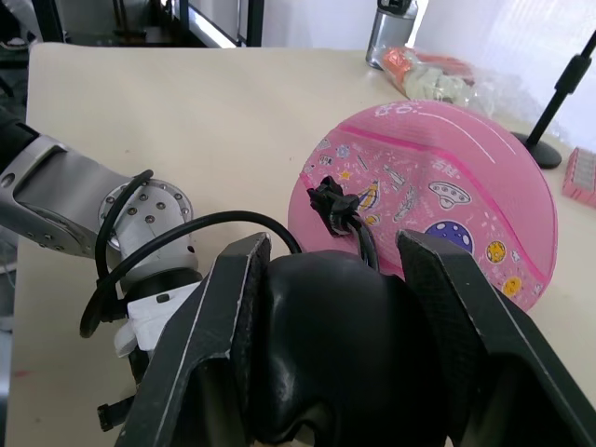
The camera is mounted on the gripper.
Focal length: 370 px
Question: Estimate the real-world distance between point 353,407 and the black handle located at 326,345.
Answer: 1.1cm

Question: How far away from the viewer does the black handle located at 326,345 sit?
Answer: 6.7cm

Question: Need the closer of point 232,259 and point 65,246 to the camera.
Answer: Point 232,259

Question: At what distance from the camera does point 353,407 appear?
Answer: 6.2cm

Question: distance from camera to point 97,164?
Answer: 24.3cm

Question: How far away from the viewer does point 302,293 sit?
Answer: 7.4cm

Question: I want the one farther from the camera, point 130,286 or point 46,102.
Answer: Point 46,102

